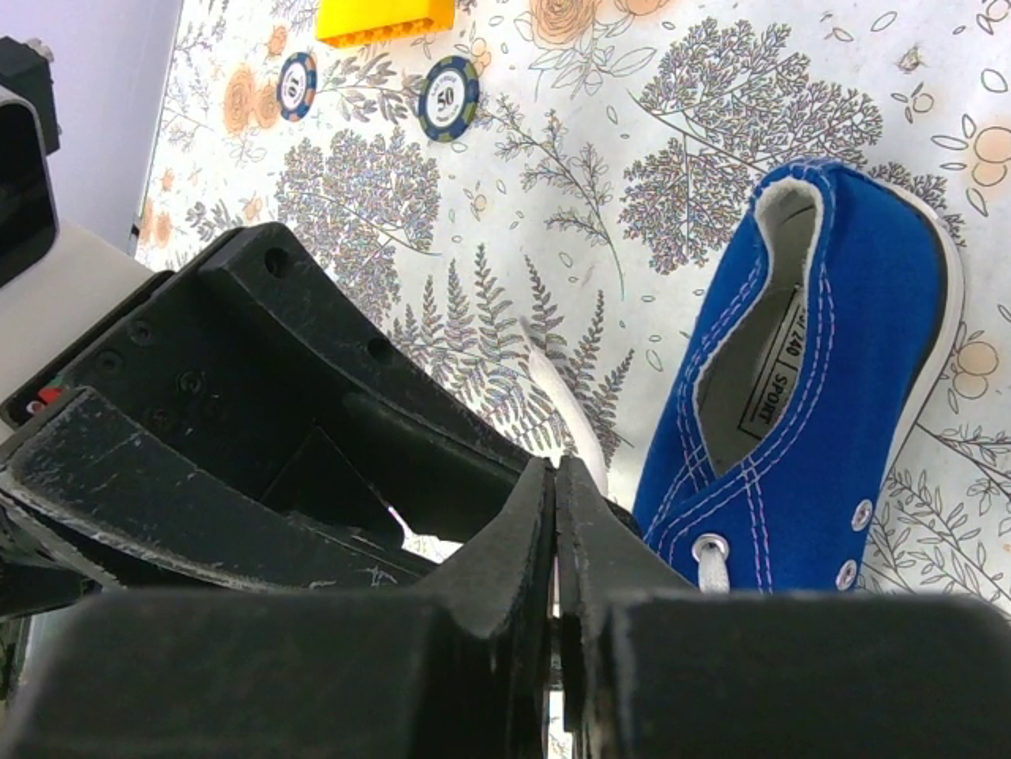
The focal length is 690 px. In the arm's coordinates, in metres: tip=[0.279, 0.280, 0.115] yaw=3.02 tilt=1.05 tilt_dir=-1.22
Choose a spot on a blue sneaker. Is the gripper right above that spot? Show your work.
Blue sneaker: pixel (826, 324)
Going straight down, the gripper lands at: (673, 454)
Gap right in the picture ≈ 0.043 m
Gap up in the picture ≈ 0.033 m
Picture right, in the arm's axes = (cos(yaw), sin(yaw)) = (cos(3.02), sin(3.02)) = (-0.993, 0.121)
Picture up, in the arm's axes = (-sin(yaw), cos(yaw)) = (-0.121, -0.993)
Move = gap right × picture right + gap up × picture up = 0.043 × (-0.993, 0.121) + 0.033 × (-0.121, -0.993) = (-0.047, -0.028) m
New position = tip + move = (0.279, 0.280) + (-0.047, -0.028) = (0.232, 0.252) m
Length of the move = √((-0.047)² + (-0.028)²) = 0.055 m
Lined up (within 0.02 m)? 0.055 ≥ 0.02, so no
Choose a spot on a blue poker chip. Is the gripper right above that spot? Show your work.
Blue poker chip: pixel (296, 87)
Going straight down, the gripper lands at: (673, 454)
Gap right in the picture ≈ -0.287 m
Gap up in the picture ≈ 0.203 m
Picture right, in the arm's axes = (cos(yaw), sin(yaw)) = (cos(3.02), sin(3.02)) = (-0.993, 0.121)
Picture up, in the arm's axes = (-sin(yaw), cos(yaw)) = (-0.121, -0.993)
Move = gap right × picture right + gap up × picture up = -0.287 × (-0.993, 0.121) + 0.203 × (-0.121, -0.993) = (0.260, -0.236) m
New position = tip + move = (0.279, 0.280) + (0.260, -0.236) = (0.539, 0.044) m
Length of the move = √(0.260² + (-0.236)²) = 0.351 m
Lined up (within 0.02 m)? 0.351 ≥ 0.02, so no
